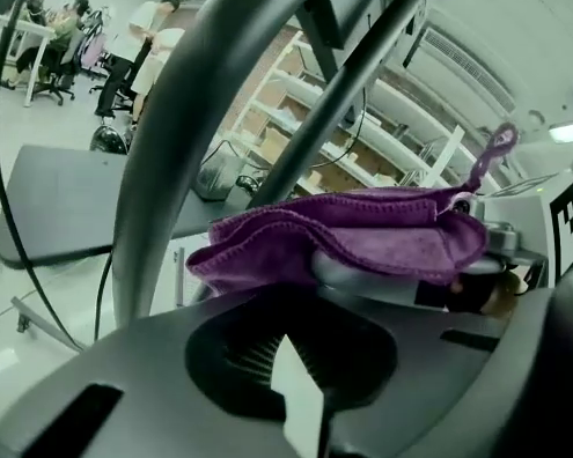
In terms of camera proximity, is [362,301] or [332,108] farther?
[332,108]

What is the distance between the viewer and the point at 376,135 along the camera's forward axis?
4.811 feet

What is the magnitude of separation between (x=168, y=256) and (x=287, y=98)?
2316 mm

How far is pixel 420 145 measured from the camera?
68.70 inches

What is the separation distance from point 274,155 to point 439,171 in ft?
5.263

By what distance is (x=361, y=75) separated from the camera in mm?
198

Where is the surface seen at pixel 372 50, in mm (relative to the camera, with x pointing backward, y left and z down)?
(-175, -142, -277)

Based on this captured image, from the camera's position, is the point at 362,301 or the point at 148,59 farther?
the point at 148,59

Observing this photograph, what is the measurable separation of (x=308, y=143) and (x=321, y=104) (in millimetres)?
66

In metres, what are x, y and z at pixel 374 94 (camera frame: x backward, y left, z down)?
(-1.451, -0.987, -1.436)

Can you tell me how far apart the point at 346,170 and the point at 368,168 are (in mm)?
296

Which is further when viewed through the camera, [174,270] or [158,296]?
[174,270]

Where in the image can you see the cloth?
(358, 233)

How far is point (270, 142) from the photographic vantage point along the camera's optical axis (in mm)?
1517

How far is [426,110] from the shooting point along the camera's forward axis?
1630mm

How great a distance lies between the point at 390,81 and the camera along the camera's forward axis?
1.636 metres

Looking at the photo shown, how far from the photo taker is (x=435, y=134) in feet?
4.336

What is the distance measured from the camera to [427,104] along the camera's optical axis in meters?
1.598
